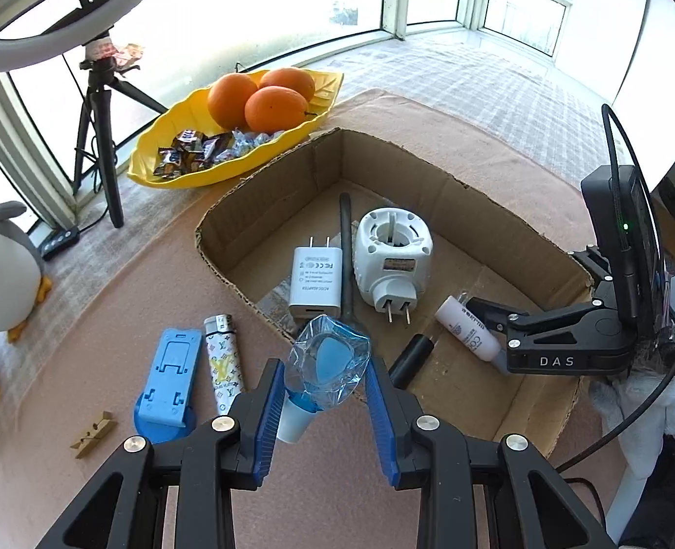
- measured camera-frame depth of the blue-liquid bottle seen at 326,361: 114 millimeters
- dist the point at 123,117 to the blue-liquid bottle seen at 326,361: 448 millimeters
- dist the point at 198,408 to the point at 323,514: 113 millimeters
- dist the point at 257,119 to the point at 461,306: 281 millimeters
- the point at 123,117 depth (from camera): 309 millimeters
